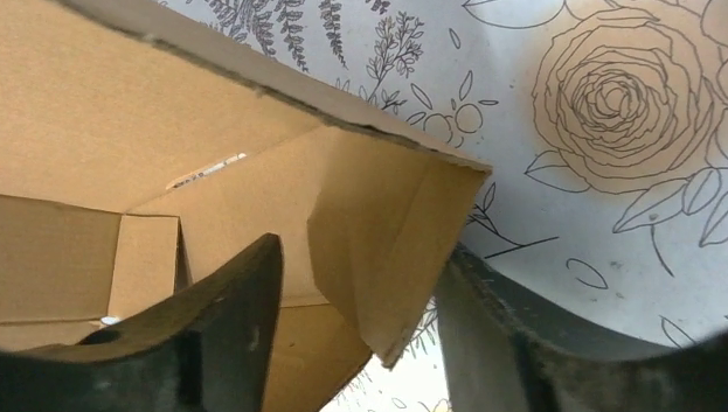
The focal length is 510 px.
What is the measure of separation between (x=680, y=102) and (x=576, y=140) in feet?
0.07

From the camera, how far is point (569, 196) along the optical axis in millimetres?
124

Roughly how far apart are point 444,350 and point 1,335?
18.8cm

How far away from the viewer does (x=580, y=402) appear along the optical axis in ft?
0.17

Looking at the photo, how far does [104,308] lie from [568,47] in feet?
0.76

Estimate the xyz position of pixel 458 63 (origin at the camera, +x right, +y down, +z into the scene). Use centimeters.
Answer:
(2.5, -3.8, 13.4)

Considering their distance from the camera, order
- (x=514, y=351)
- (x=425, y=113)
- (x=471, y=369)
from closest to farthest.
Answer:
(x=514, y=351) → (x=471, y=369) → (x=425, y=113)

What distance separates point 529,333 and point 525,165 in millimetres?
62

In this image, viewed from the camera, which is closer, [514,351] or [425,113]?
[514,351]

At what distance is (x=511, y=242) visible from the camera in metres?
0.14

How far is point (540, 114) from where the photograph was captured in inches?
4.87

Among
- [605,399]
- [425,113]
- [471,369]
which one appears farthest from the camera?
[425,113]

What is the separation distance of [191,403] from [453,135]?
0.10 m

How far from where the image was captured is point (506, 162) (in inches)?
5.23

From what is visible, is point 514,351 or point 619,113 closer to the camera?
point 514,351

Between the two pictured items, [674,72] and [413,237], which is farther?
[413,237]

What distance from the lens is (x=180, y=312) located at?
89mm

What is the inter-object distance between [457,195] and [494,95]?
29 millimetres

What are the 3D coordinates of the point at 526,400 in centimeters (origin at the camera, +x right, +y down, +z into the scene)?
(2.1, 2.5, 6.6)

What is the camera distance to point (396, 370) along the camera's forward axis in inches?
7.11

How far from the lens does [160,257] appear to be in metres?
0.24

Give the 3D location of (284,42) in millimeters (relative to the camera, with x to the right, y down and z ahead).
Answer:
(-28, -58, 176)

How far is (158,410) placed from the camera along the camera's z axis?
6.1 centimetres
